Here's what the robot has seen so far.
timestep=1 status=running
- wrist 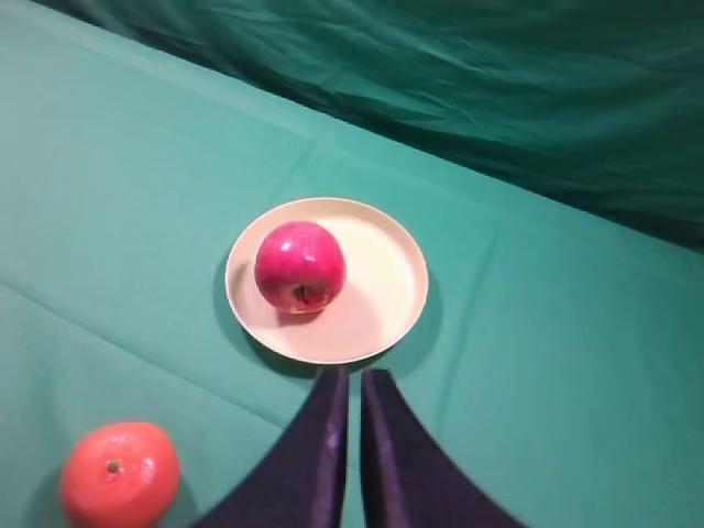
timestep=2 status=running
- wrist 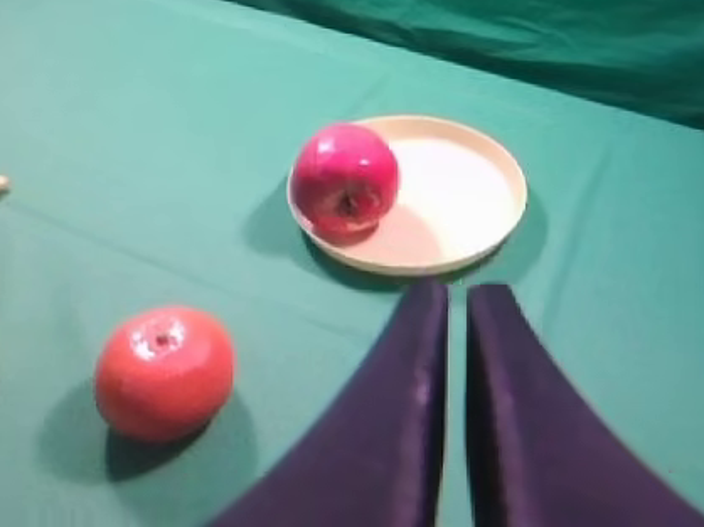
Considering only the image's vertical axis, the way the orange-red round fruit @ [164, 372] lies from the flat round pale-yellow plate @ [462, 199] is down.
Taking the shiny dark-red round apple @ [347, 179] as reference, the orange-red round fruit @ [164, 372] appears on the left side in the photo.
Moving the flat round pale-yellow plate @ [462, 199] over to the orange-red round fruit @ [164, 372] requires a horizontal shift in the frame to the left.
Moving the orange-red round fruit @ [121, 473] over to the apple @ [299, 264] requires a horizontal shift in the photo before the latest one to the right.
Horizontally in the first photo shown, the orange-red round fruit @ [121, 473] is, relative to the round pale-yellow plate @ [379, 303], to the left.
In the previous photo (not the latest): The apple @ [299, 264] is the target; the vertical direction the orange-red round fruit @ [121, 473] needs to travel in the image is up.
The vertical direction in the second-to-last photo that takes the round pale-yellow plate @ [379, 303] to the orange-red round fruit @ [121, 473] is down.
